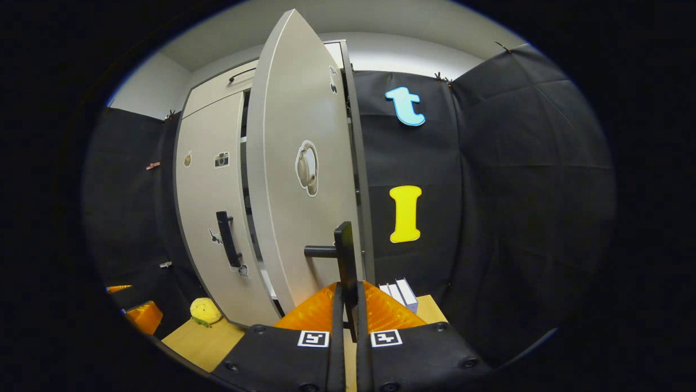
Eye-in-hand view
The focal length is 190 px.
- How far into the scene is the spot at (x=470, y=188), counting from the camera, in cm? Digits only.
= 51.9
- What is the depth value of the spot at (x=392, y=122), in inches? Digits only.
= 21.4
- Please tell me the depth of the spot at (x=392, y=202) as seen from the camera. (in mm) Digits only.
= 562
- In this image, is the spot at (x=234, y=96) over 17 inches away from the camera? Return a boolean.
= False
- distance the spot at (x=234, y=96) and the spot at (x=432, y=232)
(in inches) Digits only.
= 26.9
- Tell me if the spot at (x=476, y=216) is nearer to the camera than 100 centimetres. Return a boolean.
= True
